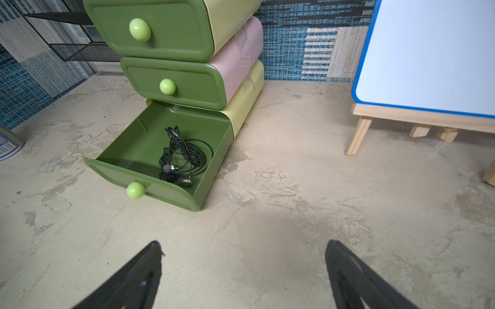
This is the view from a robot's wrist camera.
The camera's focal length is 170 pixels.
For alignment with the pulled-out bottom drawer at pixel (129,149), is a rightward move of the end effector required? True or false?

False

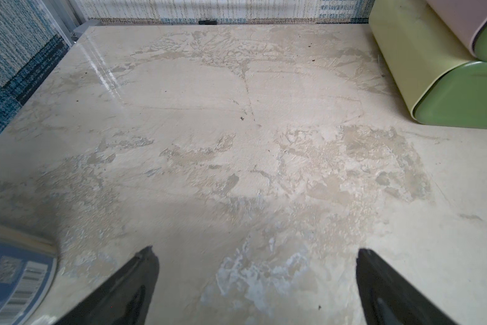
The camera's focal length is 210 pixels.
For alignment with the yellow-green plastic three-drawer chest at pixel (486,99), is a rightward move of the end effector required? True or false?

True

